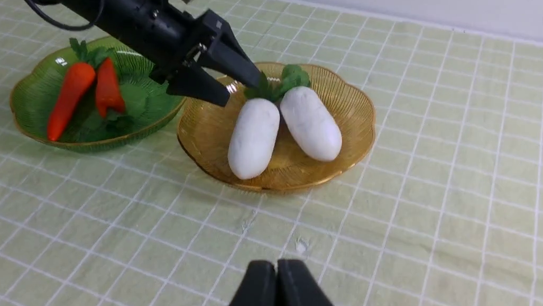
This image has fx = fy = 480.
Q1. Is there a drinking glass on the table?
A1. No, there is no drinking glass on the table.

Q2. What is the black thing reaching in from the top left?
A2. It looks like a black robotic gripper with a cable attached.

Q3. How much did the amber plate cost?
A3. Can't tell from the photo.

Q4. what's the real distance the amber plate at column 208, row 130 to pixel column 468, row 150
Give it in cm. Just the number.
A4. 33.2

Q5. What's the z-distance of the green plate at column 34, row 91 from the camera? Give it in cm. Just the number.
A5. 68.1

